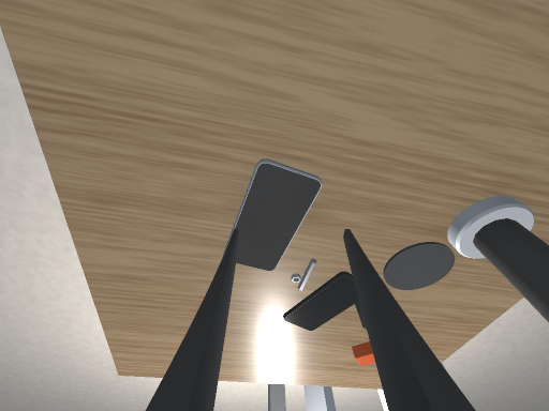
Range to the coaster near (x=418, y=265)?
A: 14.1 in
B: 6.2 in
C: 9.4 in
A
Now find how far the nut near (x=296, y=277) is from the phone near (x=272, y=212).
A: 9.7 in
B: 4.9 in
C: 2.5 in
B
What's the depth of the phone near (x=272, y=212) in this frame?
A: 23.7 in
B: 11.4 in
B
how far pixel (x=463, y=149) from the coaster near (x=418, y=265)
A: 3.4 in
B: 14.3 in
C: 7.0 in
C
